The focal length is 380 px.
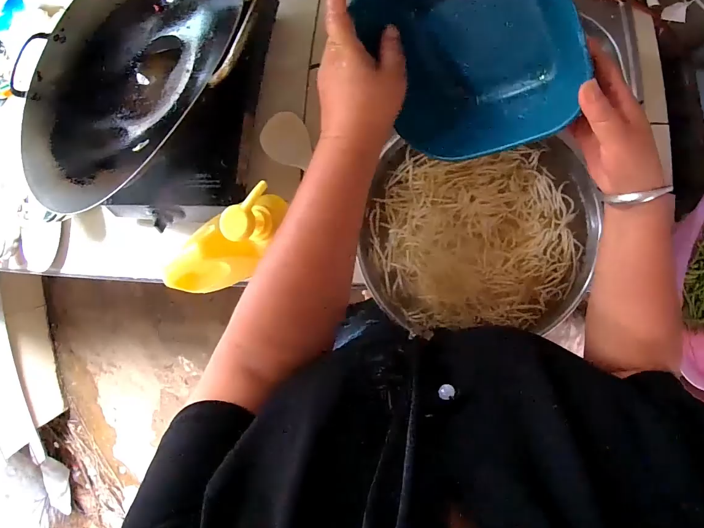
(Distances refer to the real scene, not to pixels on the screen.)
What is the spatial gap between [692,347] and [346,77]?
0.66 meters

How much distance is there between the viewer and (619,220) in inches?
10.12

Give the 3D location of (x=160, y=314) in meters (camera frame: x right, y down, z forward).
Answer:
(-0.918, 0.234, 1.610)

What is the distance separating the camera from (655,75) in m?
0.42

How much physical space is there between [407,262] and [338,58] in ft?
0.87

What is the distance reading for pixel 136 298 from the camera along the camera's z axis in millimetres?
1502

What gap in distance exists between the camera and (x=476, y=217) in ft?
1.47

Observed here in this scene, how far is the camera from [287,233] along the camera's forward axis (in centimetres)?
28.2

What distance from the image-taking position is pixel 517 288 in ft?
1.48

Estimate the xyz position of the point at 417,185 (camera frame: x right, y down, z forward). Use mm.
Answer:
(78, -97, 455)

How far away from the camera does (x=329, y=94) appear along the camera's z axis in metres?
0.29

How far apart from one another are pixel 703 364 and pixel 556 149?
424 millimetres

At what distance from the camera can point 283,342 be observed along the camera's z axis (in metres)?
0.26

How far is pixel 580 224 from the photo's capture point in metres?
0.43

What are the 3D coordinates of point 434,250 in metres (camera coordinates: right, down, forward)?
(0.102, -0.017, 0.460)

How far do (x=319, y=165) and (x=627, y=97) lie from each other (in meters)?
0.25
